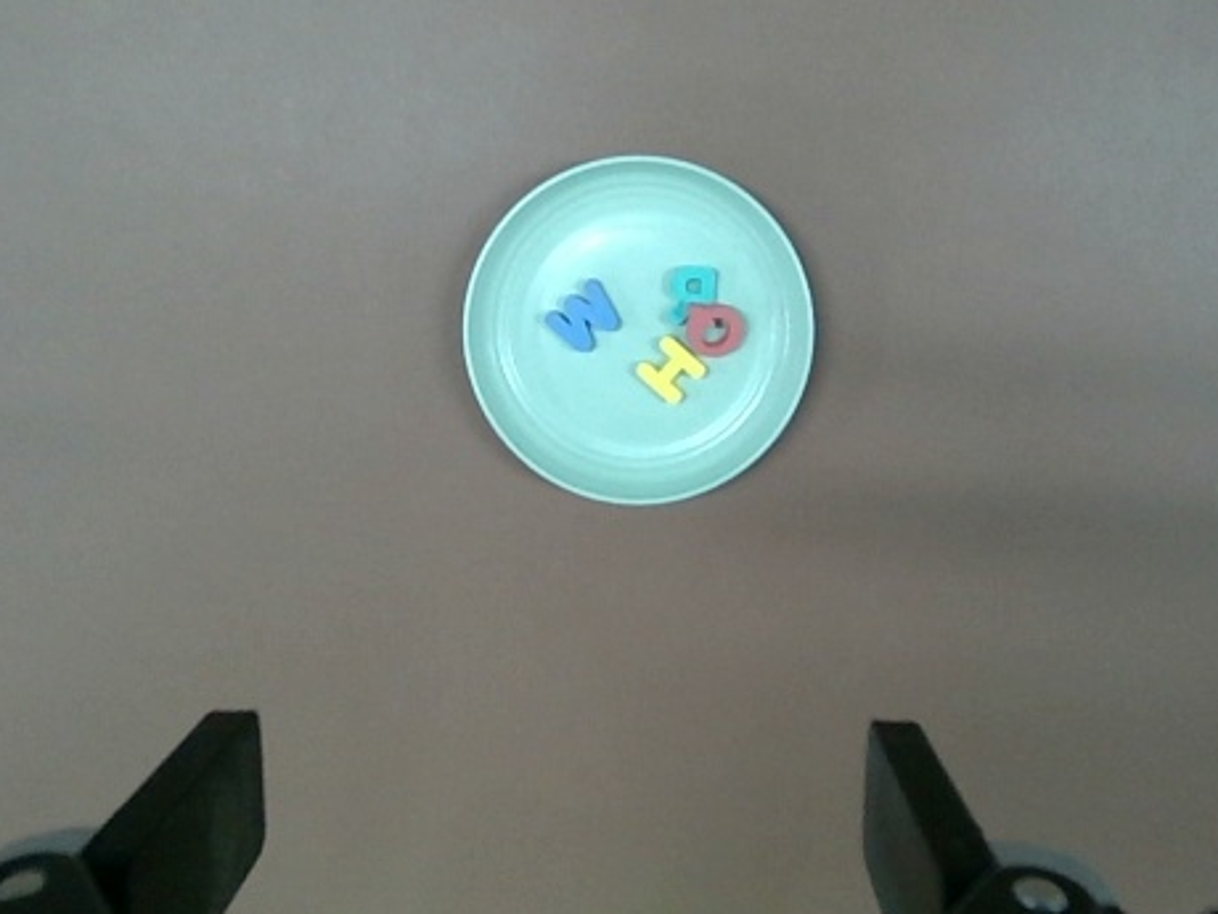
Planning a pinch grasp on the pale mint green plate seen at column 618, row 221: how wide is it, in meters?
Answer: That'd be about 0.198 m.
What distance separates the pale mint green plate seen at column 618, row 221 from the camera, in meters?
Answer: The pale mint green plate seen at column 618, row 221 sits about 0.596 m away.
